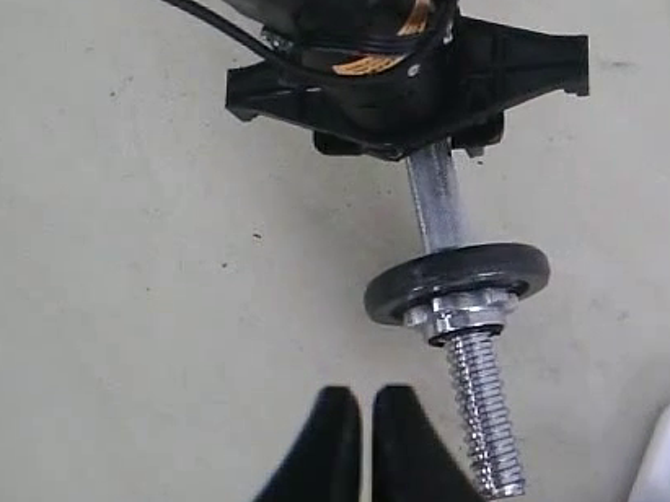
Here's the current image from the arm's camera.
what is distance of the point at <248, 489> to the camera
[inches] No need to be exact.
16
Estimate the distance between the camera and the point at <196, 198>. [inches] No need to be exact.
18
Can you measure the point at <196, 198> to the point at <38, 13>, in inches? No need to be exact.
6
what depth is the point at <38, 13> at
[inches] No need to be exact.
19
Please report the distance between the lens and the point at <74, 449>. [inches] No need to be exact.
16
